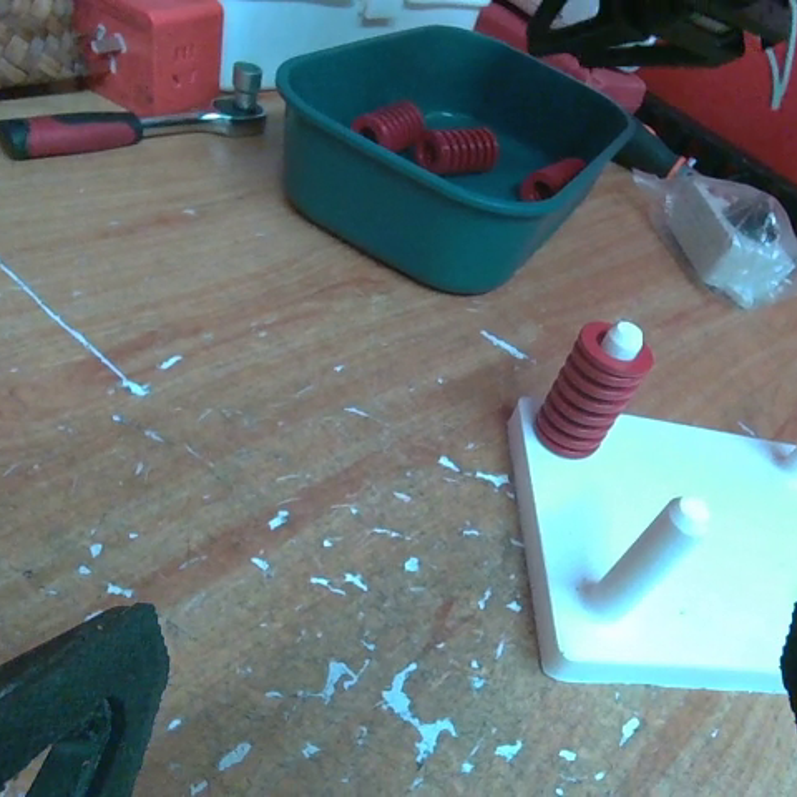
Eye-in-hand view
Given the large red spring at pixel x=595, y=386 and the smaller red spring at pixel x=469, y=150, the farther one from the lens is the smaller red spring.
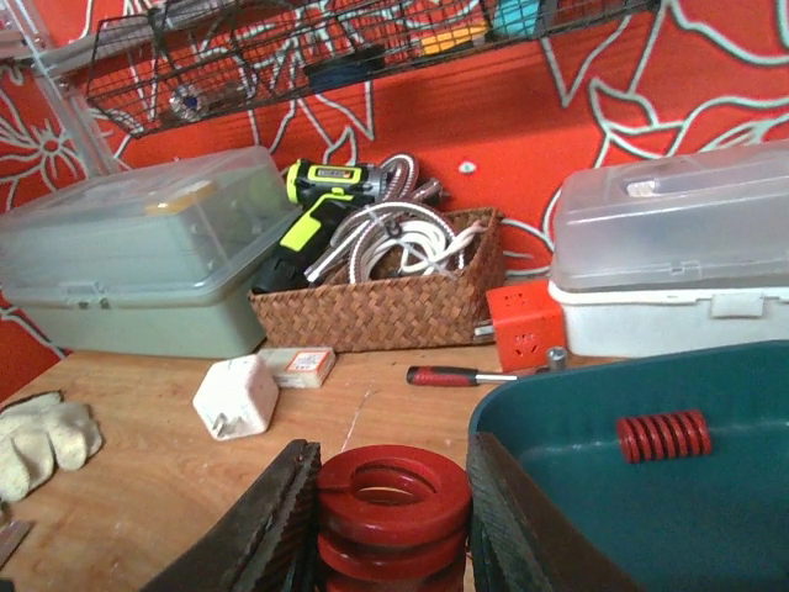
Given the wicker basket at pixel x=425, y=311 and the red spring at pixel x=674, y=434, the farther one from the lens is the wicker basket.
